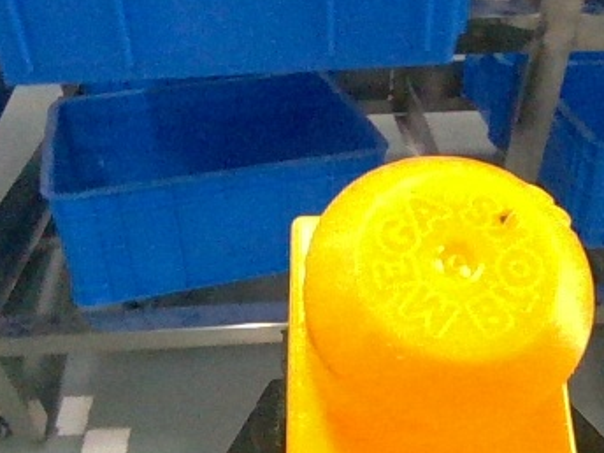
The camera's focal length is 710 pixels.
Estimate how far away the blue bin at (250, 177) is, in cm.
88.0
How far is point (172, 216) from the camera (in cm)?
88.9
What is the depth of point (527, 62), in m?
0.68
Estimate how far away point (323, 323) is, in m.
0.07
